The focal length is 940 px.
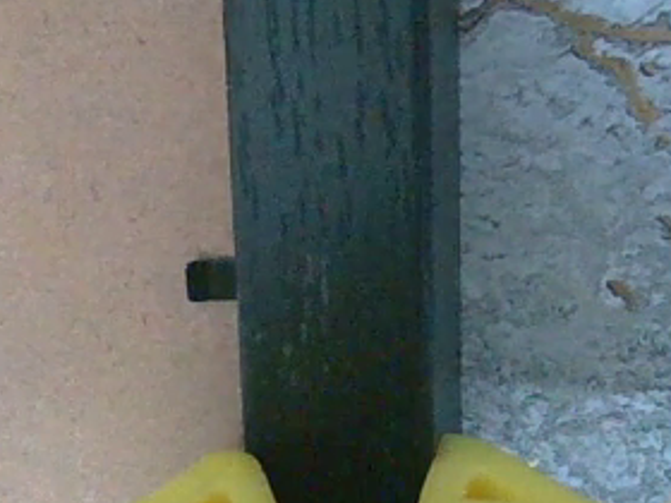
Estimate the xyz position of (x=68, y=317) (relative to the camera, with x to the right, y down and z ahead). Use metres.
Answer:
(-0.035, 0.008, 0.123)

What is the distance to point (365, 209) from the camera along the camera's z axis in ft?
0.288

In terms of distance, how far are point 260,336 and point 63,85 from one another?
0.044 m

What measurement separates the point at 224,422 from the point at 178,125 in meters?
0.038

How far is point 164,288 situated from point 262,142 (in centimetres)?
3.7

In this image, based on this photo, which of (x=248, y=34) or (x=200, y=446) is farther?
(x=200, y=446)

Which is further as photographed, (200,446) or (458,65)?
(200,446)

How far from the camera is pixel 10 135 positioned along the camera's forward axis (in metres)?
0.117

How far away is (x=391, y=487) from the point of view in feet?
0.307

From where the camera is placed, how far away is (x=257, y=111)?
87 millimetres

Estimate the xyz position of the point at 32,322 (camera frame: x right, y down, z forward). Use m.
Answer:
(-0.040, 0.009, 0.124)

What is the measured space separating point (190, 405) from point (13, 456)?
1.11 inches

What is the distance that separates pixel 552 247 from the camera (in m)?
0.106

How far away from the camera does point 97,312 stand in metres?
0.122

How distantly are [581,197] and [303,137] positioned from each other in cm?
3.5

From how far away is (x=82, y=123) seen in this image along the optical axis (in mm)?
115

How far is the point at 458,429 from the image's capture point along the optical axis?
0.109 m

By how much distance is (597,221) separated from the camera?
10.4 centimetres

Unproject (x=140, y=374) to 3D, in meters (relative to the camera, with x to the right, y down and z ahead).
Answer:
(-0.025, 0.016, 0.123)
